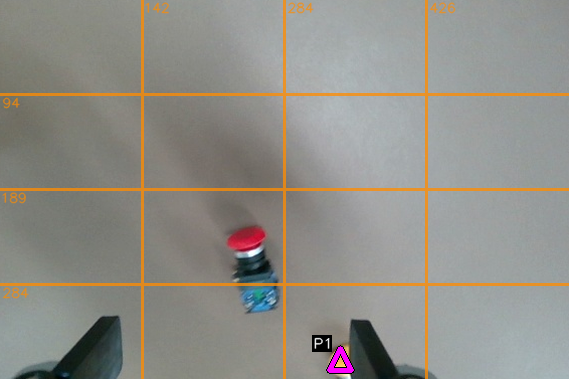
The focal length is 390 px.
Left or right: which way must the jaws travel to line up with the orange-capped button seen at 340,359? right
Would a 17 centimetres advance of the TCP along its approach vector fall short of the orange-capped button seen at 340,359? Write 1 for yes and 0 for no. 1
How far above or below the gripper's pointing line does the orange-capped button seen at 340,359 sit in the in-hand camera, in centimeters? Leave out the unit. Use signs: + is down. 14.4
